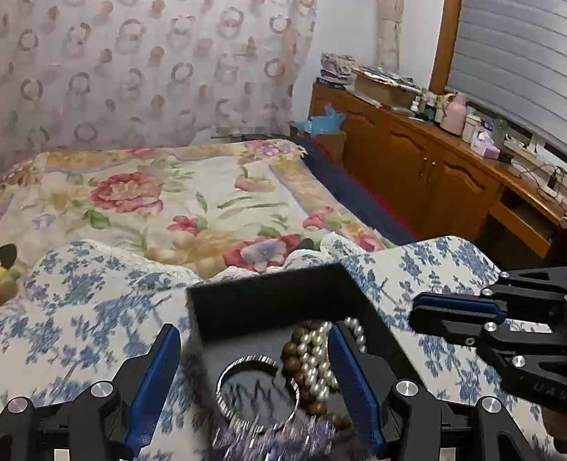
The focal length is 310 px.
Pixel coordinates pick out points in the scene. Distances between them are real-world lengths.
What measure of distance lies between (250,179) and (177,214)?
345mm

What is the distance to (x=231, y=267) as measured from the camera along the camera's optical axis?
2.222ft

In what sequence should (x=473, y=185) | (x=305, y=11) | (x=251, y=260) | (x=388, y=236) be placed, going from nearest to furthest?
(x=251, y=260) < (x=388, y=236) < (x=473, y=185) < (x=305, y=11)

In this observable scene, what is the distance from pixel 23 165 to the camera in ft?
2.855

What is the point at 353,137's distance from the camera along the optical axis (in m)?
1.865

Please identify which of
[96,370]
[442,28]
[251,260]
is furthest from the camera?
[442,28]

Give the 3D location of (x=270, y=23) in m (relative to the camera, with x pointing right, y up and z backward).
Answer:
(-0.053, 1.379, -1.696)

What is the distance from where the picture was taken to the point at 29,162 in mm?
892

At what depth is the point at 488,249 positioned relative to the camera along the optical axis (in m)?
1.300

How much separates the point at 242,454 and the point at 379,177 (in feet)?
5.759

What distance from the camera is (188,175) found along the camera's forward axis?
3.532 feet

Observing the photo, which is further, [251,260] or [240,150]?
[240,150]

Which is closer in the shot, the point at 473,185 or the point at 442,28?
the point at 473,185

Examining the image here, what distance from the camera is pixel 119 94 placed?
155.8 cm

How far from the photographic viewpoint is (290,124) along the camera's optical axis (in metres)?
2.133

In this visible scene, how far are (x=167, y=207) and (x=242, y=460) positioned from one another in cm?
86.2

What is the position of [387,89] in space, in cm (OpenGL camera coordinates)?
(60.7, 81.3, -156.1)

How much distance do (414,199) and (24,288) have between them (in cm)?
164.7

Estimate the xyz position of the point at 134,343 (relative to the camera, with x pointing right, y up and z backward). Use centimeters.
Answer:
(-12.1, -9.2, -21.6)

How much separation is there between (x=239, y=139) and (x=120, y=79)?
0.928 meters

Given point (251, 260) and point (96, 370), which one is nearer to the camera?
point (96, 370)

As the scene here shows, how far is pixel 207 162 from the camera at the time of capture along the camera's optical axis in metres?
1.187

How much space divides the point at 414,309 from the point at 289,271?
0.335ft
